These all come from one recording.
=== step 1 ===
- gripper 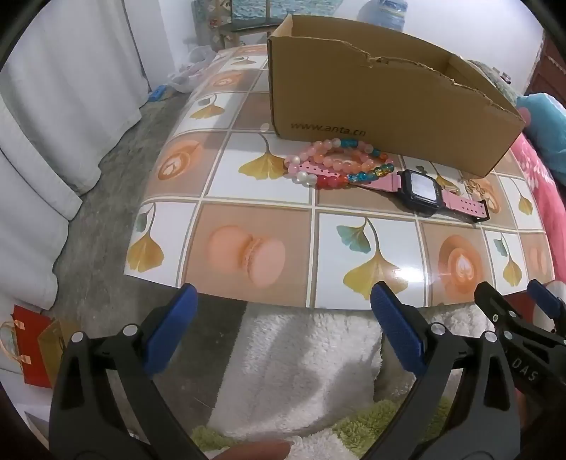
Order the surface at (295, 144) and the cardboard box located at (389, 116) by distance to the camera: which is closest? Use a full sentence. Out of the surface at (295, 144) and the cardboard box located at (389, 116), closest to the camera is the cardboard box located at (389, 116).
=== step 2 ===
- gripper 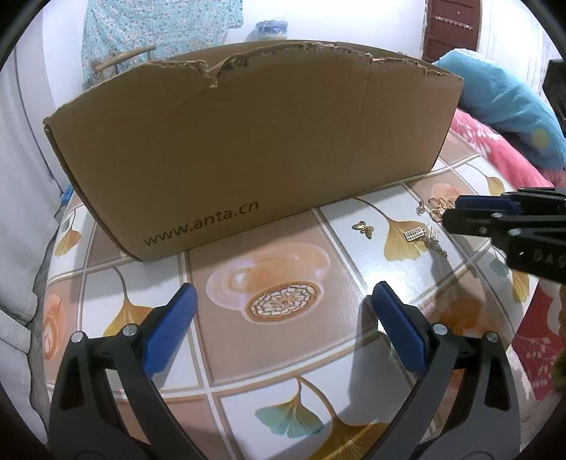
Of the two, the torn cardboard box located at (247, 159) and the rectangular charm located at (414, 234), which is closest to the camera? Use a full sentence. When the torn cardboard box located at (247, 159) and the rectangular charm located at (414, 234) are compared by distance to the camera, the closer is the torn cardboard box.
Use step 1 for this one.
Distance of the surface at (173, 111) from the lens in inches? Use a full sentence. Seen from the camera, the surface at (173, 111) lies at a depth of 42.4in.
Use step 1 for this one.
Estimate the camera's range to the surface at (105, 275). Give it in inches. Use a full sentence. Relative to the camera, the surface at (105, 275) sits at a depth of 25.7in.
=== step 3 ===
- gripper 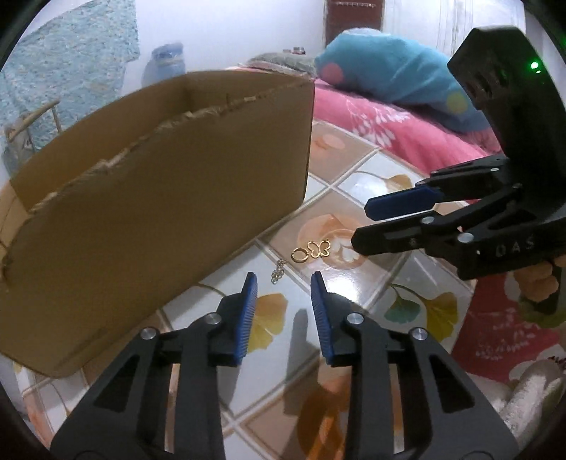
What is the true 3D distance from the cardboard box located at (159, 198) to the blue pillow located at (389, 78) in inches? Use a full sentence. distance from the cardboard box located at (159, 198) to the blue pillow located at (389, 78) is roughly 18.7in
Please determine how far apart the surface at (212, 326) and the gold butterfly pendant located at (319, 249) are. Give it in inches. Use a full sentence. The estimated distance from the gold butterfly pendant located at (319, 249) to the surface at (212, 326) is 4.4in.
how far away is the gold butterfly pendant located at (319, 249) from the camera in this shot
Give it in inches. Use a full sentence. From the viewpoint of this photo, the gold butterfly pendant located at (319, 249) is 6.6in away.
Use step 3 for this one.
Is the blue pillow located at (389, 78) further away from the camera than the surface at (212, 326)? yes
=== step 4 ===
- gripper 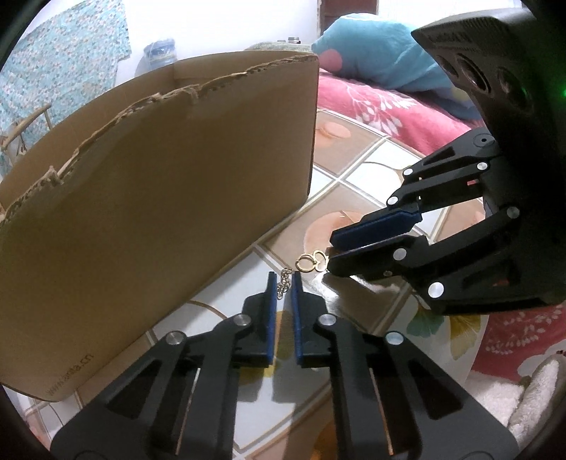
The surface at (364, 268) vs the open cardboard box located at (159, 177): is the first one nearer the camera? no
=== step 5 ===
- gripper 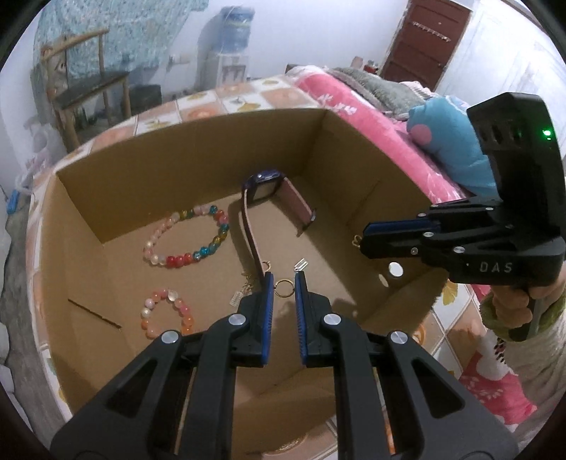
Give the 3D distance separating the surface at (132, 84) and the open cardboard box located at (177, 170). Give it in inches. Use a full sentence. The straight-line distance between the surface at (132, 84) and the open cardboard box located at (177, 170) is 62.0in.
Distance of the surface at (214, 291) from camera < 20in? yes
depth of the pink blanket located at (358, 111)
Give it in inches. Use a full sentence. Measured from the camera, the pink blanket located at (358, 111) is 17.9in away.
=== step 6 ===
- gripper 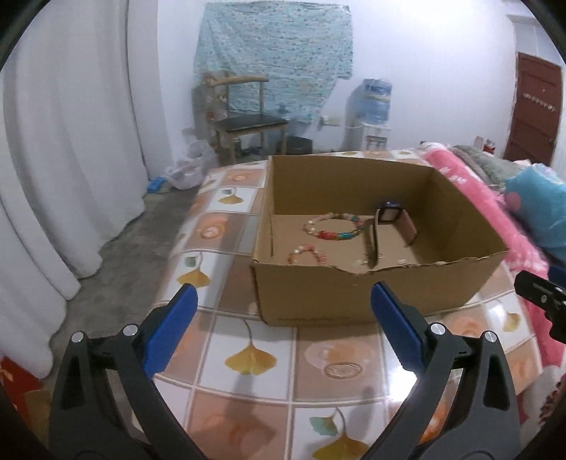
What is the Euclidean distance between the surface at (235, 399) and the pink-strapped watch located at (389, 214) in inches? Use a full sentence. The vector from the surface at (235, 399) to the pink-strapped watch located at (389, 214) has a length of 14.0in.
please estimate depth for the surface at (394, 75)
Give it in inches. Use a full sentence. The surface at (394, 75) sits 54.0in from the camera.
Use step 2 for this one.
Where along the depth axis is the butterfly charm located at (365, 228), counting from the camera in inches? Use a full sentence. From the look of it, the butterfly charm located at (365, 228) is 5.7in from the camera.
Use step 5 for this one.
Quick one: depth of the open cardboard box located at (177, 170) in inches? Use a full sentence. In camera coordinates, the open cardboard box located at (177, 170) has a depth of 7.3in.
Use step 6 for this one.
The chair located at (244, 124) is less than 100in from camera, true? yes
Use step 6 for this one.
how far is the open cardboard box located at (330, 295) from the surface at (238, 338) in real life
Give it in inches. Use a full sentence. Taking depth into account, the surface at (238, 338) and the open cardboard box located at (330, 295) are 4.6in apart.
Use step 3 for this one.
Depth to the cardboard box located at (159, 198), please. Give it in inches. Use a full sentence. The estimated depth of the cardboard box located at (159, 198) from the camera is 3.5in.
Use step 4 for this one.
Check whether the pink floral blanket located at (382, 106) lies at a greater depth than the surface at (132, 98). yes
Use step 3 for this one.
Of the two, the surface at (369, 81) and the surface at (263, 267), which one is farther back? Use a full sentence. Measured from the camera, the farther of the surface at (369, 81) and the surface at (263, 267) is the surface at (369, 81).
